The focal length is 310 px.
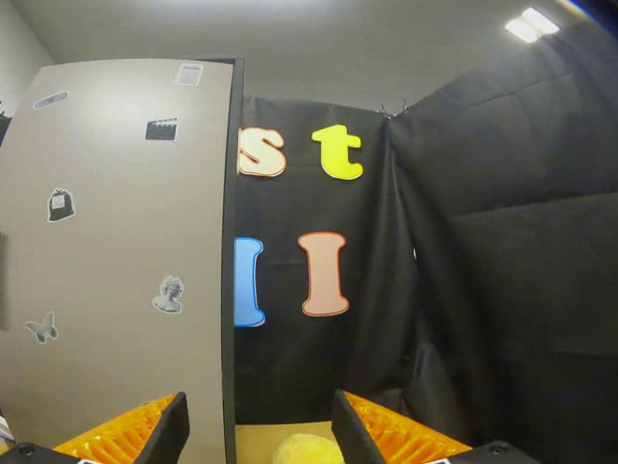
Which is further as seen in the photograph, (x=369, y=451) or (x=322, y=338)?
(x=322, y=338)

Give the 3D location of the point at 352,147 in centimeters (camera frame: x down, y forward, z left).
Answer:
(-36.1, 108.5, -16.9)

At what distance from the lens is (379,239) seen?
0.988 meters

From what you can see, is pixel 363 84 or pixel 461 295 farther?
pixel 363 84

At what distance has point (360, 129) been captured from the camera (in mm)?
1123

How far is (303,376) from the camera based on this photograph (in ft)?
2.686

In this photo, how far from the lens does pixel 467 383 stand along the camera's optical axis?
636 millimetres

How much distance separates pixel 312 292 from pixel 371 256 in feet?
0.785

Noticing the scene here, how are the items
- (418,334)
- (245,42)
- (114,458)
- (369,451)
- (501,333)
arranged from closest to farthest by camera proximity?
1. (114,458)
2. (369,451)
3. (501,333)
4. (418,334)
5. (245,42)

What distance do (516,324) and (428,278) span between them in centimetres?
34.6

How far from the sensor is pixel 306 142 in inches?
41.05

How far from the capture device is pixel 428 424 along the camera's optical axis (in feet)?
2.204

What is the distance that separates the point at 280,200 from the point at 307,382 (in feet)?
2.139

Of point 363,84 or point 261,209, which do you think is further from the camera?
point 363,84

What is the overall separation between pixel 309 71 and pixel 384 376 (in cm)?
138.6

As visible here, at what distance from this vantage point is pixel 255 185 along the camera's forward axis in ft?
3.071

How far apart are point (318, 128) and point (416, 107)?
0.390 meters

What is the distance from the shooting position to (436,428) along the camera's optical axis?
0.642 metres

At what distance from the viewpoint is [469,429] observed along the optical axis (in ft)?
1.821

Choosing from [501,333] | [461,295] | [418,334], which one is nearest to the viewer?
[501,333]

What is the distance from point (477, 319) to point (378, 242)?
1.425ft

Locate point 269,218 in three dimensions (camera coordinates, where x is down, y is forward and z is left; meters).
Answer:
(-0.047, 0.920, 0.120)

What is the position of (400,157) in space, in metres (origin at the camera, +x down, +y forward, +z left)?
(-0.317, 1.058, -0.344)
